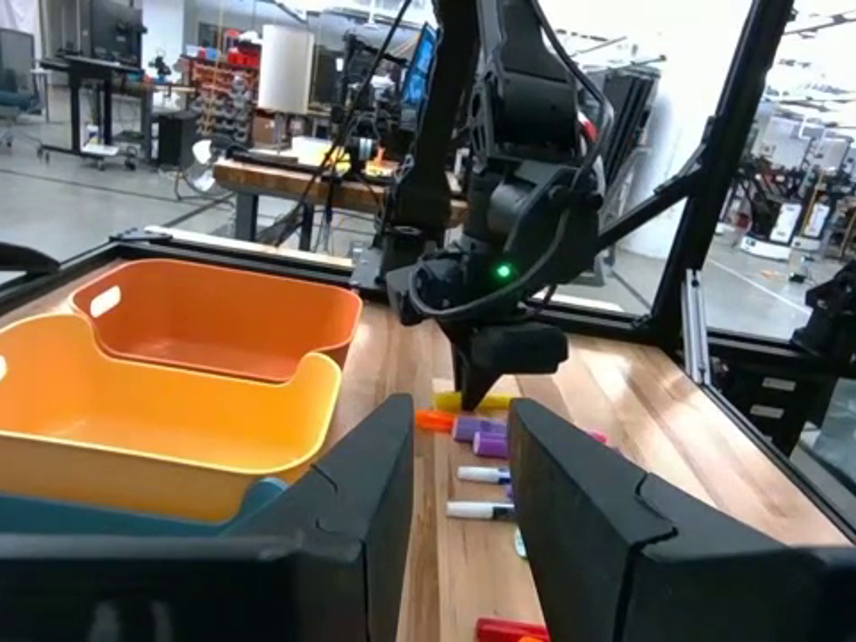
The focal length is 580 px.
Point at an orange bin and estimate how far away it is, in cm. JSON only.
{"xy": [214, 320], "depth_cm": 56.2}
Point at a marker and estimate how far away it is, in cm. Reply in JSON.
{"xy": [460, 509], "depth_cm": 40.4}
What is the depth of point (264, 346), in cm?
56.5
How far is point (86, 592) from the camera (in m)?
0.03
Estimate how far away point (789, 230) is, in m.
4.14
